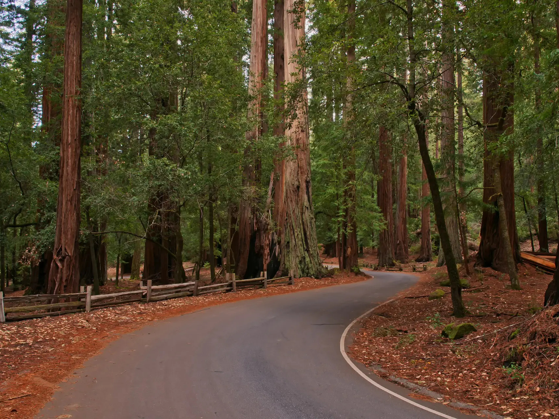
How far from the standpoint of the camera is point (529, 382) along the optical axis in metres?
5.06

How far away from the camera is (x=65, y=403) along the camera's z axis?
15.5 feet

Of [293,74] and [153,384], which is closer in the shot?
[153,384]

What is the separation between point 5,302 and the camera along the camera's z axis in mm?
10652

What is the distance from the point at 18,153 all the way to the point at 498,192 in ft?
61.1

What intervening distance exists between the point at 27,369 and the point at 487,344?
8.20 metres

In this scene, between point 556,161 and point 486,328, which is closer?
point 486,328

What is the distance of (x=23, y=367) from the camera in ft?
20.2

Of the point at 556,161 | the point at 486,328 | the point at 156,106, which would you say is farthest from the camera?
the point at 556,161

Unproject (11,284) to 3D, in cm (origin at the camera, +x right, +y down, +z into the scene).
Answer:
(-2171, 612, 2825)

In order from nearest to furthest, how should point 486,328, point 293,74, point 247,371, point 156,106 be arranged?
point 247,371, point 486,328, point 293,74, point 156,106

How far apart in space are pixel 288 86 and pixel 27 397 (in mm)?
9434

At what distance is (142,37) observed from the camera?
12953 mm

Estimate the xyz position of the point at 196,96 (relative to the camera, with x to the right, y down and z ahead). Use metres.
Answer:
(-3.18, -4.31, 13.48)

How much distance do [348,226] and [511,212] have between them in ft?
28.3

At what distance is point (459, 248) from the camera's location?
23197 mm

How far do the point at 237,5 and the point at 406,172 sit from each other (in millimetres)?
22162

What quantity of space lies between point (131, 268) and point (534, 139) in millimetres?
36920

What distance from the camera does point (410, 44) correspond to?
906 centimetres

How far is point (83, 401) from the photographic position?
4.77 metres

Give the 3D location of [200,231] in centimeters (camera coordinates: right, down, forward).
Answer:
(-372, 105, 1661)

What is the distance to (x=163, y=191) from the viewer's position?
13951mm

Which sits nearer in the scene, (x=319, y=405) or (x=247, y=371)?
(x=319, y=405)
